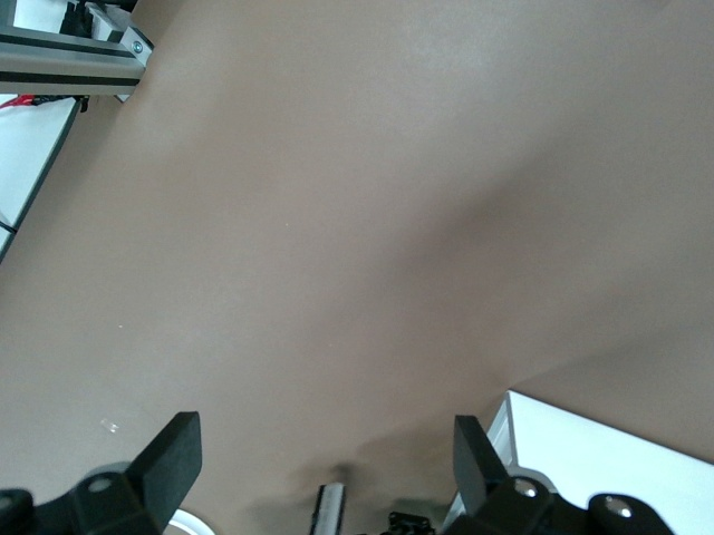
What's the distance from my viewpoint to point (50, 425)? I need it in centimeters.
Looks like 76 centimeters.

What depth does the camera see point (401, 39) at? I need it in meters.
About 0.41 meters from the camera.

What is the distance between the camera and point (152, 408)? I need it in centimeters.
68 centimeters.

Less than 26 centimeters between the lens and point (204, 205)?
No

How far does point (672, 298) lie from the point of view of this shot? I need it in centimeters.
It's about 44 centimeters away.

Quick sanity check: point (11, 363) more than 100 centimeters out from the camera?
No

